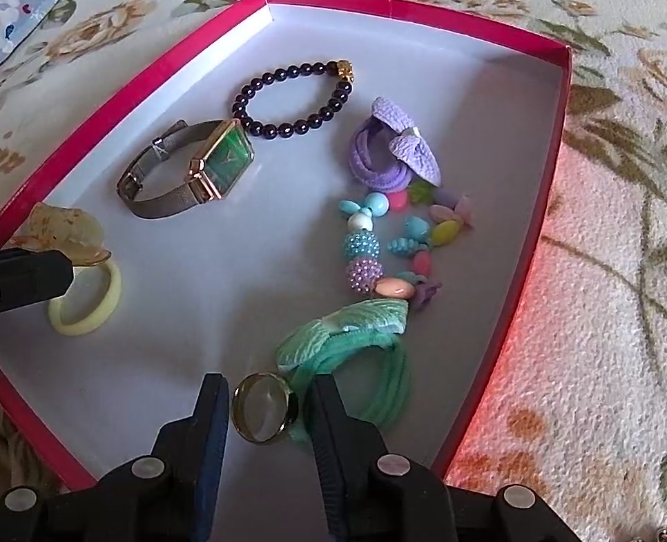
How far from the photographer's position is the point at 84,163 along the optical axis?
19.3 cm

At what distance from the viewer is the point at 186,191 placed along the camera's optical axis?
16.9 cm

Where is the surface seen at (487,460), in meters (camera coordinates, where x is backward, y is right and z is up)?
(-0.113, 0.048, -0.056)

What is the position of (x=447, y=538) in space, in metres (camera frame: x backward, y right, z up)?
(-0.057, 0.020, -0.042)

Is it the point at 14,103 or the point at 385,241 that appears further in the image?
the point at 14,103

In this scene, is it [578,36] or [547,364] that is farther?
[578,36]

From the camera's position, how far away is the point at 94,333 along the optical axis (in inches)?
5.97

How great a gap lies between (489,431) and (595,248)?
90mm

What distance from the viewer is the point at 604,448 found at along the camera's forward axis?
10.7cm

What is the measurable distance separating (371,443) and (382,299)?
5.8 cm

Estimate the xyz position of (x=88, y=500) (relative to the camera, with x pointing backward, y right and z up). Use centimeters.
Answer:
(-6.1, -4.4, -4.3)

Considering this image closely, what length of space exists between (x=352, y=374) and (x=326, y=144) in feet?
0.37

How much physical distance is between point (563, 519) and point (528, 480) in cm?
1.8

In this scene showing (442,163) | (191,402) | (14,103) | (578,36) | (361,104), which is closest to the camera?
(191,402)

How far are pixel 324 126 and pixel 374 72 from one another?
0.181ft

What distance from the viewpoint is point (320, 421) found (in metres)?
0.10

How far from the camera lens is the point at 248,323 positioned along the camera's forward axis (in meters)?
0.15

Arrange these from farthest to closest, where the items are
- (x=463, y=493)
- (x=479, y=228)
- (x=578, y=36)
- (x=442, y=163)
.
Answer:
(x=578, y=36) → (x=442, y=163) → (x=479, y=228) → (x=463, y=493)

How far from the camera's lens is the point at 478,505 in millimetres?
70

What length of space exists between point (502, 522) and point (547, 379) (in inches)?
2.97

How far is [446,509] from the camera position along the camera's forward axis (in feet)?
0.21

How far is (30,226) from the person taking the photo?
0.15m
